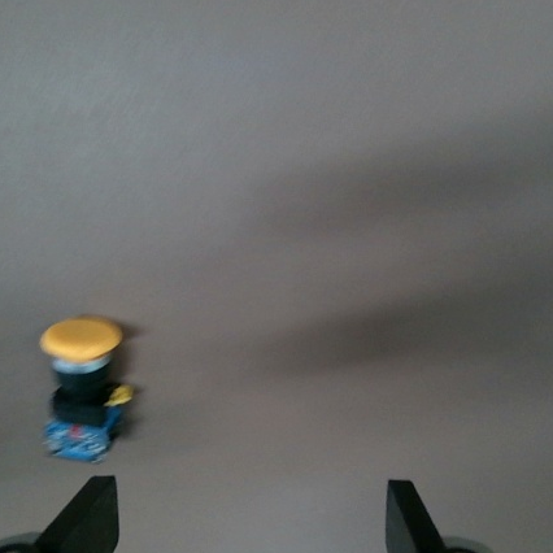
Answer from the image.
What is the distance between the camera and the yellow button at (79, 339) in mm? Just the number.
264
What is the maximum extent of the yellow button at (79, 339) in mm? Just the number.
41
